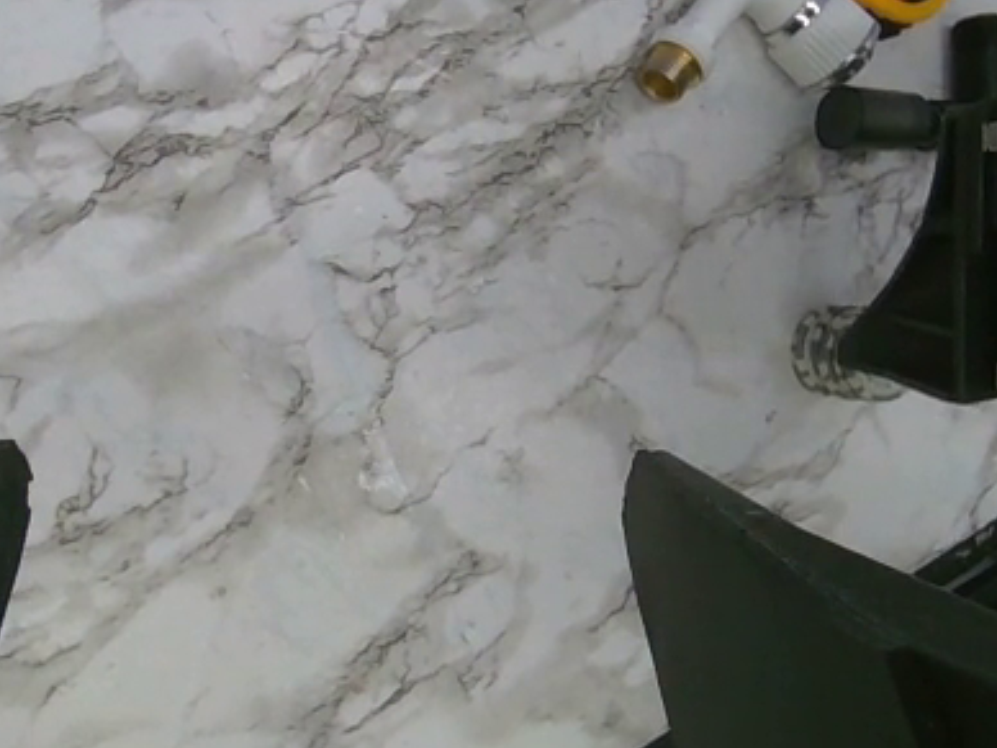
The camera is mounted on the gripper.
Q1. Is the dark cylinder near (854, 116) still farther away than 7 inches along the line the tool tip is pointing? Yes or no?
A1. yes

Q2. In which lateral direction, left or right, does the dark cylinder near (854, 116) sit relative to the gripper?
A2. right

